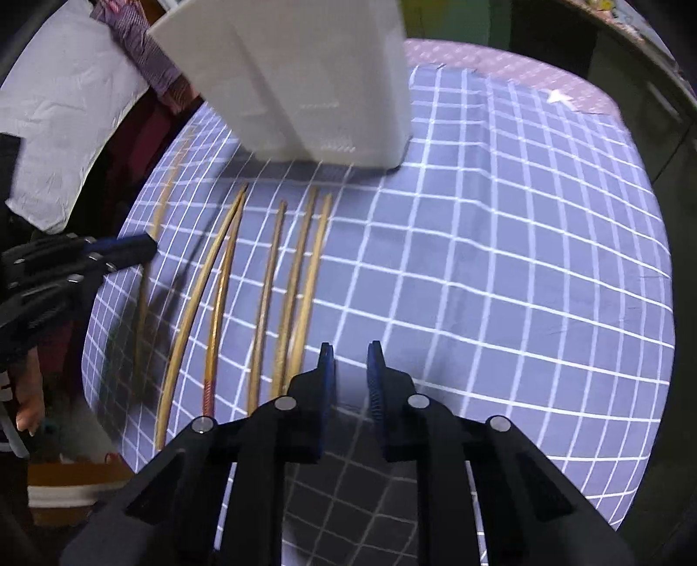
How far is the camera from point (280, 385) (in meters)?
0.147

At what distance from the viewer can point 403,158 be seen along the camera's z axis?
171 mm

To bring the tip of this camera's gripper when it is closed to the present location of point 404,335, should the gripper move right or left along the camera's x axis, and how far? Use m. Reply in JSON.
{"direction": "right", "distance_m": 0.030}

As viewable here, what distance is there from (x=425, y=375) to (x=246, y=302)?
0.394 ft

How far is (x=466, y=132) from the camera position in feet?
0.552

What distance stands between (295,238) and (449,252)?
3.88 inches

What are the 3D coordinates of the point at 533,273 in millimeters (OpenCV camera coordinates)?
(109, -8, 129)

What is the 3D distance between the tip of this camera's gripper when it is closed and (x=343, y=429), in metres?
0.040

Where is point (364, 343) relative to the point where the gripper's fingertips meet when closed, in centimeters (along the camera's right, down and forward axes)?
(0.9, -0.6, 1.4)

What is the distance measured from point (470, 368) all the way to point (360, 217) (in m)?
0.111

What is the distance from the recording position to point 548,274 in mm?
126

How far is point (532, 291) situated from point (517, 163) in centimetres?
9.7

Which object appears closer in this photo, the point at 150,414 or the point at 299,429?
the point at 299,429

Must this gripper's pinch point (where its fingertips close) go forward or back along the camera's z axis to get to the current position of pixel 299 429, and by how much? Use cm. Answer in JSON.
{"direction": "back", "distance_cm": 5.8}

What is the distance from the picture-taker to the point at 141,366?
183 millimetres

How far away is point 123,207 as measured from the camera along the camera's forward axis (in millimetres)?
1076

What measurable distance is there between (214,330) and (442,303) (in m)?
0.146

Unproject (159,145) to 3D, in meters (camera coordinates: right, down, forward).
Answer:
(-0.924, -0.707, 0.950)

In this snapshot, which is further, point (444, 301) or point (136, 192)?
point (136, 192)

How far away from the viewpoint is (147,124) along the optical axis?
2.679 feet

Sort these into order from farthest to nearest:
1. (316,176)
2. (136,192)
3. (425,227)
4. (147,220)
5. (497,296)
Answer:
(136,192), (147,220), (316,176), (425,227), (497,296)

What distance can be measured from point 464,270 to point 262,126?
0.547 feet

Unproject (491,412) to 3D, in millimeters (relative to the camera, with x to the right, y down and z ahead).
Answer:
(76, 66, 114)

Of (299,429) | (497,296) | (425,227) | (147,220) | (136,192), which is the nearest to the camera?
(299,429)

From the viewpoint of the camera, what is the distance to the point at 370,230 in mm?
162

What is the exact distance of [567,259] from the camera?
0.408 feet

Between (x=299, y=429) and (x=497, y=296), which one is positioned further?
(x=497, y=296)
